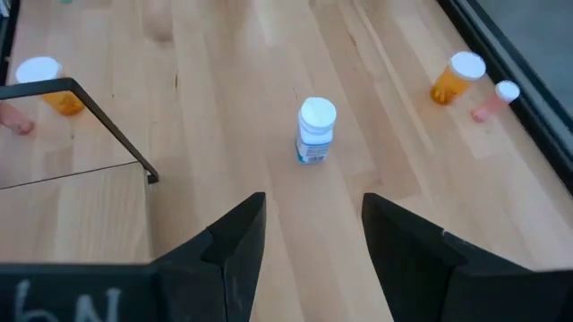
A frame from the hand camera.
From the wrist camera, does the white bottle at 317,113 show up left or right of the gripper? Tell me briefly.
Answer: I'd say right.
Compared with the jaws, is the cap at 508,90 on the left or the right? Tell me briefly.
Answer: Looks like right.
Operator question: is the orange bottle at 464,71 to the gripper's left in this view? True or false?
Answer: false
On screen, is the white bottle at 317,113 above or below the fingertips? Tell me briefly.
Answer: In the picture, the white bottle at 317,113 is above the fingertips.
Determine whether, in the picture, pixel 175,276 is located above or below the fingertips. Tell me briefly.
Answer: Pixel 175,276 appears below the fingertips in the picture.
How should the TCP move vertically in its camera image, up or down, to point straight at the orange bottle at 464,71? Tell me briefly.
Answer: Needs to go up.
